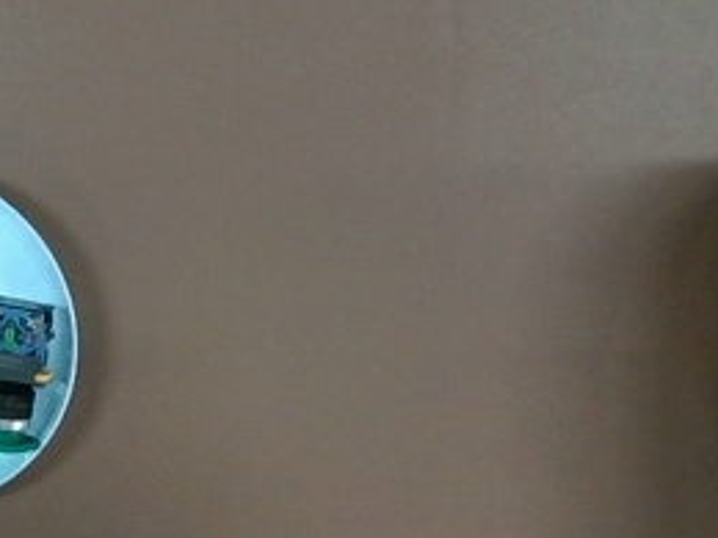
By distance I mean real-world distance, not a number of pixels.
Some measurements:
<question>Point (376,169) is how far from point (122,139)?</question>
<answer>~13.2 centimeters</answer>
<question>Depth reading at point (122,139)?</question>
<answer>That's 55.1 centimeters.</answer>
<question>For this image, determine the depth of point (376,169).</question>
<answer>Point (376,169) sits about 55.7 centimeters away.</answer>
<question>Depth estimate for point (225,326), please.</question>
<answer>The depth is 56.3 centimeters.</answer>
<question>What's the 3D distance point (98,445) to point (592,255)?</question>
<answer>The distance is about 28.1 centimeters.</answer>
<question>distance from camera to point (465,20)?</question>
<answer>It's 55.1 centimeters away.</answer>
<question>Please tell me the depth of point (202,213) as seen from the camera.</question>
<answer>I'd estimate 55.7 centimeters.</answer>
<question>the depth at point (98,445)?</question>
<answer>Its depth is about 56.8 centimeters.</answer>
